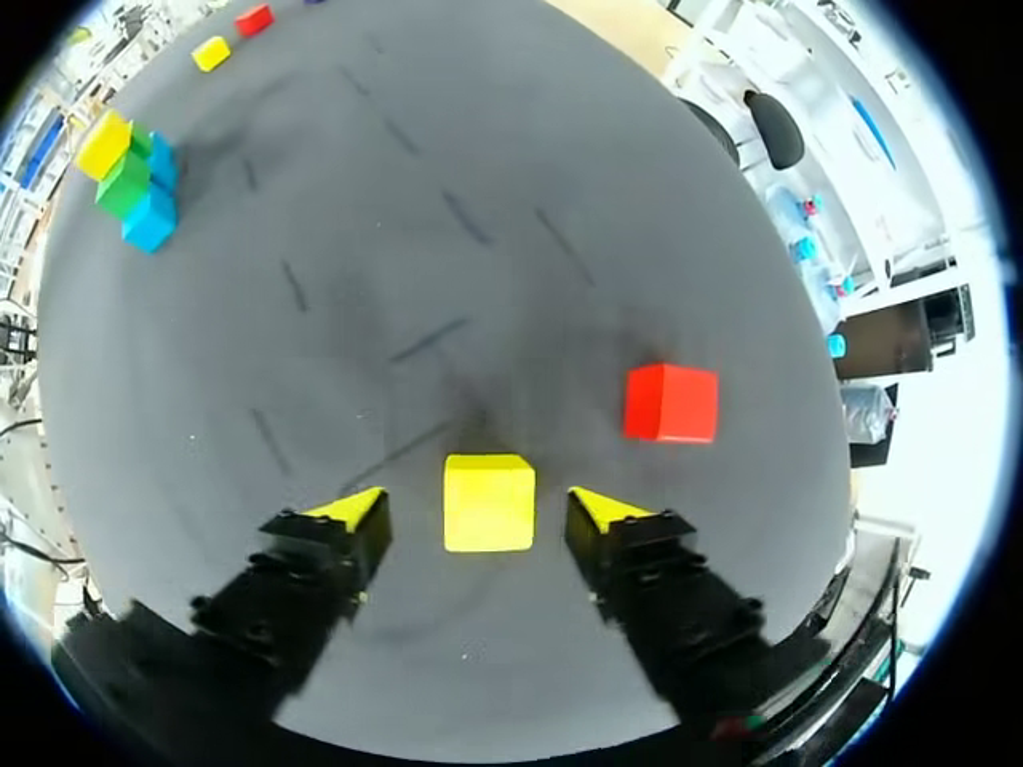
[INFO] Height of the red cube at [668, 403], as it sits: 1.1 inches
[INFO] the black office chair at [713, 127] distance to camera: 24.7 inches
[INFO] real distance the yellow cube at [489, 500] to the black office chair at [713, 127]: 44.6 inches
